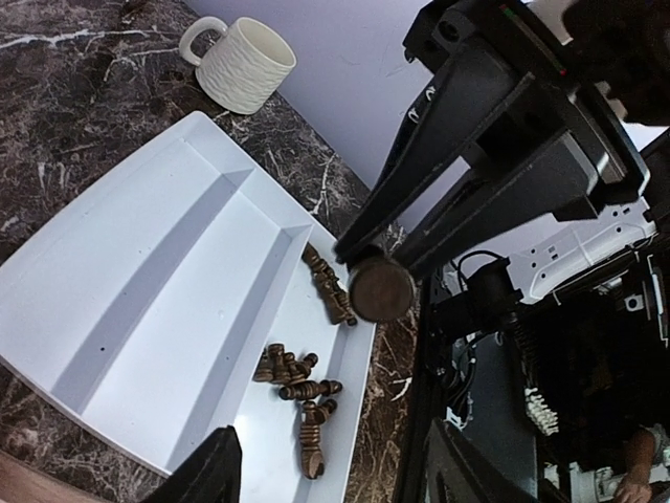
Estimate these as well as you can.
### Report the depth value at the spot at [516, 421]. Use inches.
Roughly 23.7 in from the viewpoint.

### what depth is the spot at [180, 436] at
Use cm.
19.8 cm.

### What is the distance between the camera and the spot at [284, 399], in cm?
Roughly 26.3 cm.

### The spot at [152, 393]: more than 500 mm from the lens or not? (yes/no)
no

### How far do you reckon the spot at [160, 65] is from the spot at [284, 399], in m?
Around 0.375 m.

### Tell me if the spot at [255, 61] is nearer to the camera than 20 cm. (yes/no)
no

